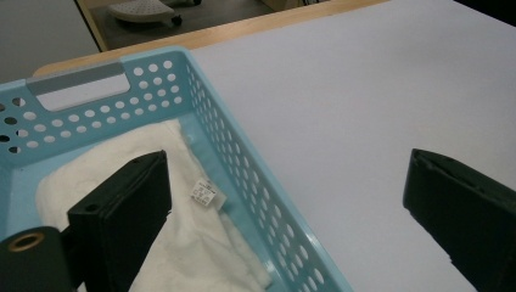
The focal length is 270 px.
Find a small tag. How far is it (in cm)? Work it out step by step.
Pixel: (205, 192)
Endpoints: (197, 200), (211, 183)
Size in pixels = √((211 − 197)² + (200 − 183)²) = 22 px
Actual size ≈ 1.8 cm
Depth = focal length × actual size ÷ size in pixels = 270 × 1.8 ÷ 22 = 22.1 cm
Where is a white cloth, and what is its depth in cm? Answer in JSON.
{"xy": [201, 258], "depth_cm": 19.7}
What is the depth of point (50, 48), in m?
1.152
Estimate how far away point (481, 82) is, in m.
0.379
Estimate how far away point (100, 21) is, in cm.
170.5
